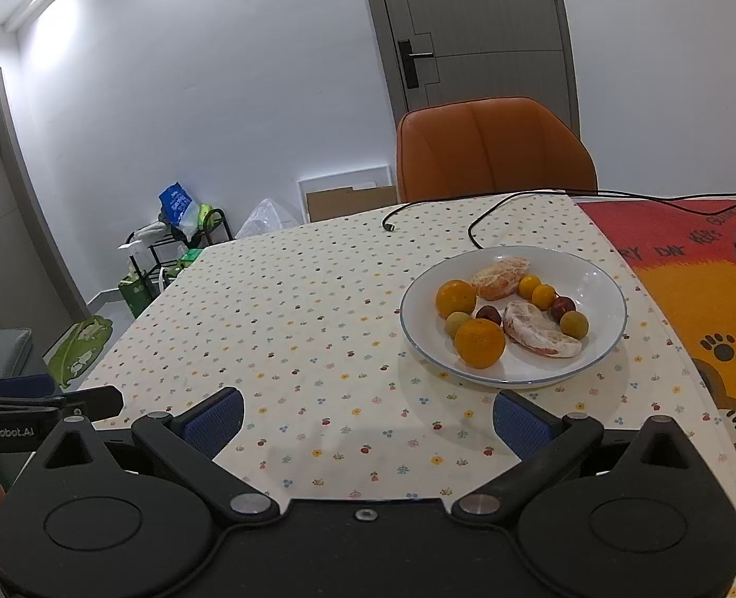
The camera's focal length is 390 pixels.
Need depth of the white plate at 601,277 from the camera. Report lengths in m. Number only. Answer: 0.33
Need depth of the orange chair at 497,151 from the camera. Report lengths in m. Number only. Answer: 0.78
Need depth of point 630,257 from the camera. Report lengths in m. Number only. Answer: 0.41
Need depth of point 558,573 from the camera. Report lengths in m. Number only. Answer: 0.04
